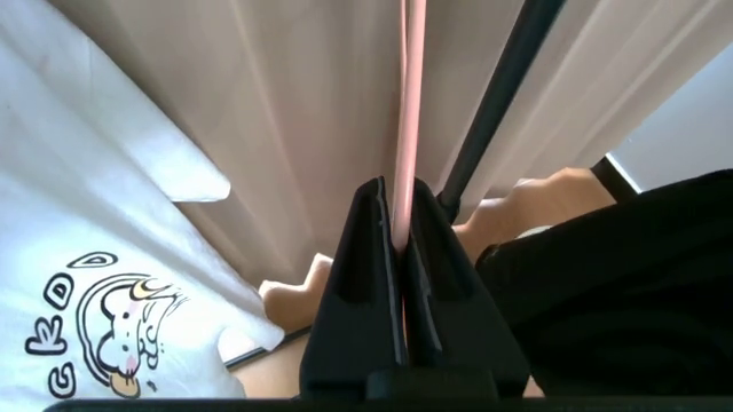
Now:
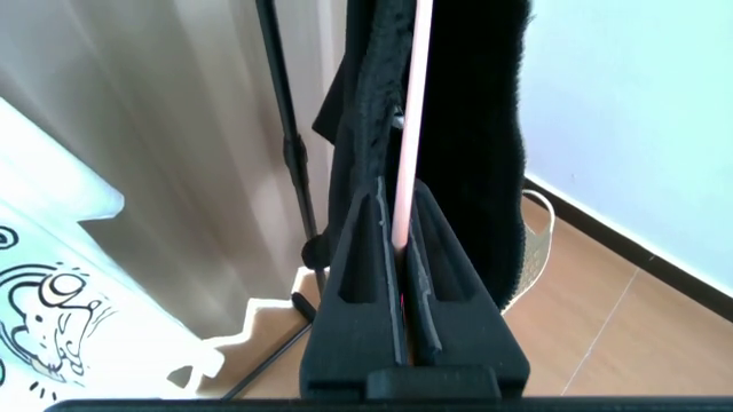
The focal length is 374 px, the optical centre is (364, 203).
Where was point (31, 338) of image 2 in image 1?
[115, 342]
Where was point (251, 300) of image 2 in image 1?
[317, 255]
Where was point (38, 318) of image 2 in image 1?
[125, 315]
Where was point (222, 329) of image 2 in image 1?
[285, 280]
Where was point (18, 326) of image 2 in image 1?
[105, 335]
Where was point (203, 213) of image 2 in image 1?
[299, 182]
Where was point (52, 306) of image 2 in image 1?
[140, 299]
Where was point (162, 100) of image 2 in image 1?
[294, 77]
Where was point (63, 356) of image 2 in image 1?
[142, 350]
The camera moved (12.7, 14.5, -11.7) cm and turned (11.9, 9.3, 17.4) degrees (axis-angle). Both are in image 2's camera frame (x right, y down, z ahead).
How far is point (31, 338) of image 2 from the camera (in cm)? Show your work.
Match in image 1: (115, 342)
Lens distortion: small
With the camera's turn undone = (115, 342) rotated by (-11.9, -9.3, -17.4) degrees = (56, 570)
Disparity in y = 570 - 338 = 232 px
Pixels from centre = 570 - 203 = 367 px
Depth = (focal length · move down - pixels from centre · move ahead) / disparity = (374 · 14.5 - 367 · (-11.7)) / 232 = (5423 - (-4293.9)) / 232 = 9716.9 / 232 = 41.9 cm
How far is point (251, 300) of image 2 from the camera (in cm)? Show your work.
Match in image 1: (317, 255)
Lens distortion: small
With the camera's turn undone = (317, 255) rotated by (-11.9, -9.3, -17.4) degrees = (282, 363)
Disparity in y = 363 - 300 = 63 px
Pixels from centre = 363 - 203 = 160 px
Depth = (focal length · move down - pixels from centre · move ahead) / disparity = (374 · 14.5 - 160 · (-11.7)) / 63 = (5423 - (-1872)) / 63 = 7295 / 63 = 115.8 cm
